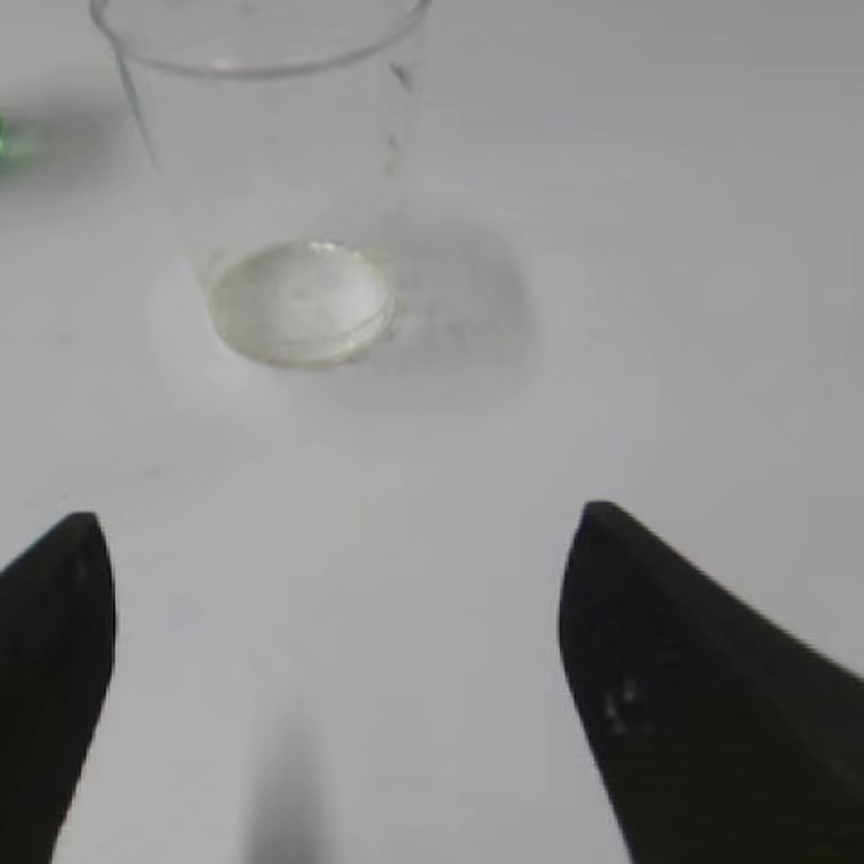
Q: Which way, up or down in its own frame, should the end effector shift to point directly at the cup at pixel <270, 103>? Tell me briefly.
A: It's up.
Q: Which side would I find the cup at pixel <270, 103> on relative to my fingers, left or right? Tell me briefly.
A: Left, as far as I can tell.
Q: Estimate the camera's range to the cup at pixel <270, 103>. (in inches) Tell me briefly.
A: 6.8 in.
